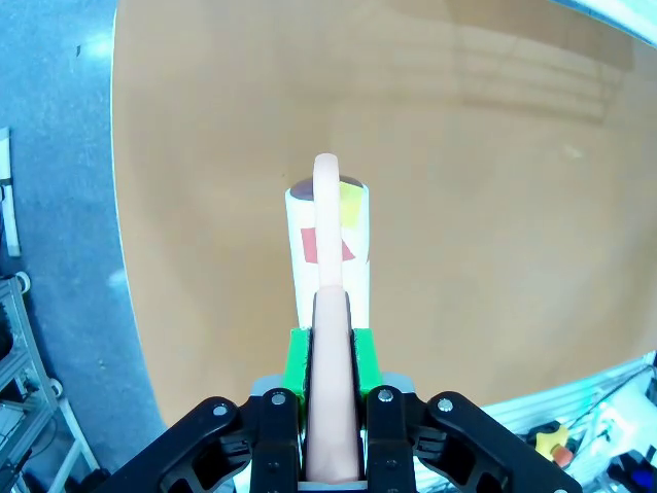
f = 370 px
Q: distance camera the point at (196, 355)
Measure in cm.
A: 42.4
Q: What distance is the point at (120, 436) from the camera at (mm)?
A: 1323
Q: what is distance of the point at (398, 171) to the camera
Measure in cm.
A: 40.6
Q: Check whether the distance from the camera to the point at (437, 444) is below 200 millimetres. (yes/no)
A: yes
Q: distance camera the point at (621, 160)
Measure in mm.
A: 439
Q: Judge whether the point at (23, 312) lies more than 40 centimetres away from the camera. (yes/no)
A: yes
